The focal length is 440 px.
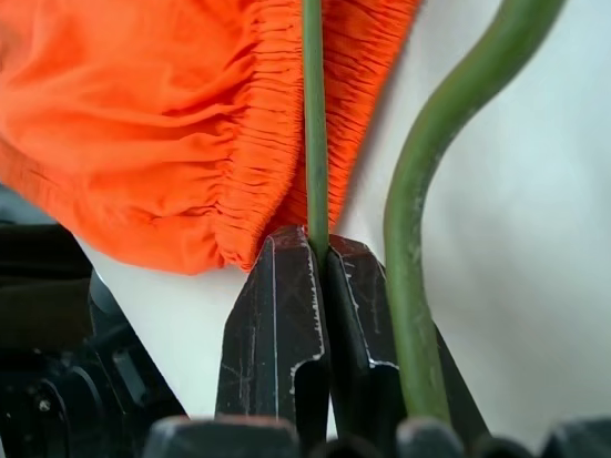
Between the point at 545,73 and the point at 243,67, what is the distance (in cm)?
7.9

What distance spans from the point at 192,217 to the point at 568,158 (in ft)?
0.371

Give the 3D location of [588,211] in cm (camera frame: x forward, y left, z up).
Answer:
(10.4, -6.5, 0.4)

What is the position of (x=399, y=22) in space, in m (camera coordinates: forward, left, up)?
(0.113, -0.024, 0.053)

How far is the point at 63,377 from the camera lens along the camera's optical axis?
0.327 m

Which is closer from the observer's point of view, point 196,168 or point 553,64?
point 553,64

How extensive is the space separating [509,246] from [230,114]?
0.287ft

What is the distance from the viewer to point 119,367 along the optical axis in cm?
34.3

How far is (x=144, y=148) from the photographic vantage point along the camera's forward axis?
0.516 ft

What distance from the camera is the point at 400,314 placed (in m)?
0.057

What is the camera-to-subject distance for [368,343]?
6.1 cm

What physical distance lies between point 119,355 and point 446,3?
34.2 centimetres

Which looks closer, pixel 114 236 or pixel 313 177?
pixel 313 177

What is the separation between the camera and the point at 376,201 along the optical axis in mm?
126

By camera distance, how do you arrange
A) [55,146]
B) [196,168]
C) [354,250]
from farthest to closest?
1. [55,146]
2. [196,168]
3. [354,250]

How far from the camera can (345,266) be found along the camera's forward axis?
7.3 cm

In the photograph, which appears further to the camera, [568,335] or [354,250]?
[568,335]

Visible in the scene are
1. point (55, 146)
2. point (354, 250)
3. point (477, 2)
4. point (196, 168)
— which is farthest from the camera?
point (55, 146)

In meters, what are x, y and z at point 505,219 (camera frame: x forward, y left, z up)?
(0.114, -0.051, 0.003)

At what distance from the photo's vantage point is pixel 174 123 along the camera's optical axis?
0.147 m

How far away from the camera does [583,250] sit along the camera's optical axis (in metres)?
0.105

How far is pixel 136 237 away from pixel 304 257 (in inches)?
4.75
